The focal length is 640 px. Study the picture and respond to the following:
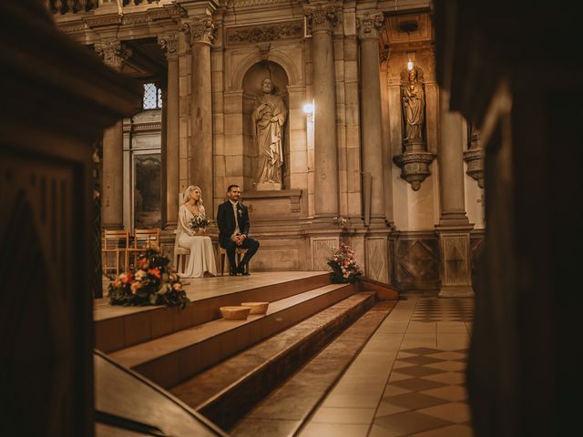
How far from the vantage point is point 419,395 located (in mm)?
4855

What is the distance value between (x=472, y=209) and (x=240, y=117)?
6143mm

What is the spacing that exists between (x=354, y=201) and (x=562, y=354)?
13203 millimetres

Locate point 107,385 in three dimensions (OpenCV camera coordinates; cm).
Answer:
(-76, 69, 265)

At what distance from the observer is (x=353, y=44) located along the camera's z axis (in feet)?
47.2

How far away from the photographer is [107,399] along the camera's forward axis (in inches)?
99.8

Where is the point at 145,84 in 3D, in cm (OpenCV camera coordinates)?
(-493, -453, 2164)

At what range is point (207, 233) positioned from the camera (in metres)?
14.1

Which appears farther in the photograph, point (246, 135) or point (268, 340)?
point (246, 135)

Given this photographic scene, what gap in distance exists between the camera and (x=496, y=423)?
49.3 inches

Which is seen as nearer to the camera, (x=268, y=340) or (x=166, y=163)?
(x=268, y=340)

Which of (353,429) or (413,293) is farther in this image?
(413,293)

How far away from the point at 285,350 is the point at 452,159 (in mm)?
9720

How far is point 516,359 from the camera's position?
1.04 metres

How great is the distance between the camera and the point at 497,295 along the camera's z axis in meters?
1.25

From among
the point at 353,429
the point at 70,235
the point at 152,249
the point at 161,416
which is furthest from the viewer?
the point at 152,249

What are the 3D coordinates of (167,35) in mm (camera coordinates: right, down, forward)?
(-3020, -4436, 15594)

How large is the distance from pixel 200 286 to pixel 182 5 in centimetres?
864

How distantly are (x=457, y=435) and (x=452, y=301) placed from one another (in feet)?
30.9

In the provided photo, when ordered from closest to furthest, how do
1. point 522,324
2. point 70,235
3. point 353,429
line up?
1. point 522,324
2. point 70,235
3. point 353,429

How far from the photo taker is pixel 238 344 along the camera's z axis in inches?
218

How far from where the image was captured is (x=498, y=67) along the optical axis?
107 centimetres

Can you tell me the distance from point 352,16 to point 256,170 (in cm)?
415
